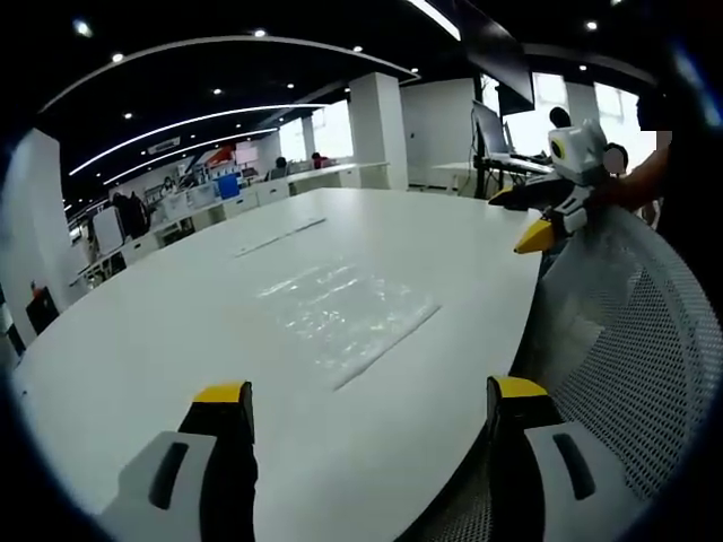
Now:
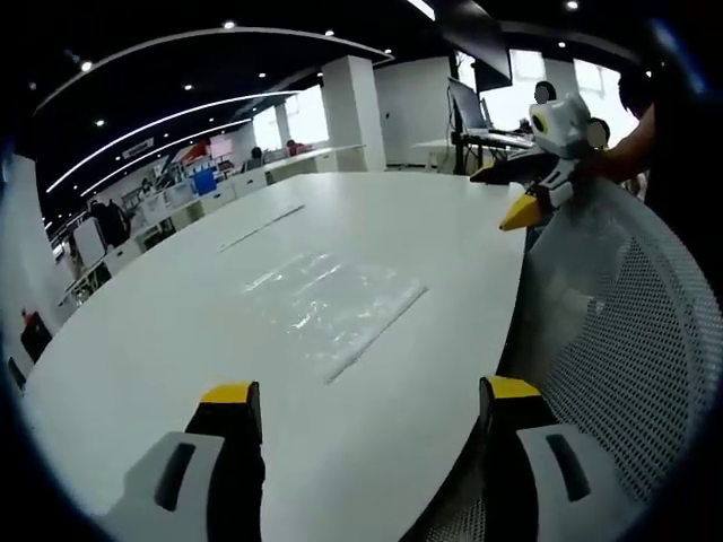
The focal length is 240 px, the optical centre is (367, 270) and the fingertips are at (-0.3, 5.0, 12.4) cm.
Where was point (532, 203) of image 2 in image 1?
[547, 228]
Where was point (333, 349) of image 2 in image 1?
[343, 357]
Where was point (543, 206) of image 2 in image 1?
[557, 231]
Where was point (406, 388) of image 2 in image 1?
[413, 400]
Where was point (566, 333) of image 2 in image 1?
[573, 360]
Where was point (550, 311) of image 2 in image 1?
[559, 340]
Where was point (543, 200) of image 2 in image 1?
[558, 225]
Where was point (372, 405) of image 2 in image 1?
[378, 414]
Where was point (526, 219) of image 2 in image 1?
[541, 243]
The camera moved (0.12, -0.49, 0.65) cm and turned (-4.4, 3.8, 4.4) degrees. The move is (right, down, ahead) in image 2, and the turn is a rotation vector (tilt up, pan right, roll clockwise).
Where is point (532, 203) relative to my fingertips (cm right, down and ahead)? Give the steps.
Same point in image 1: (547, 228)
Lens distortion: too large to triangulate
Estimated depth ~ 19.2 cm
Right of the camera ~ 16.6 cm
Down from the camera ~ -6.7 cm
From the fingertips = (right, down, depth) - fingertips = (16.6, -6.7, 19.2) - (-0.3, 5.0, 12.4) = (16.9, -11.7, 6.8) cm
Would closing now pinch that exact spot? no
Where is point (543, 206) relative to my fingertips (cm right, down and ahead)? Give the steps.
Same point in image 1: (557, 231)
Lens distortion: too large to triangulate
Estimated depth ~ 19.0 cm
Right of the camera ~ 18.1 cm
Down from the camera ~ -6.6 cm
From the fingertips = (right, down, depth) - fingertips = (18.1, -6.6, 19.0) - (-0.3, 5.0, 12.4) = (18.4, -11.6, 6.6) cm
Would closing now pinch that exact spot? no
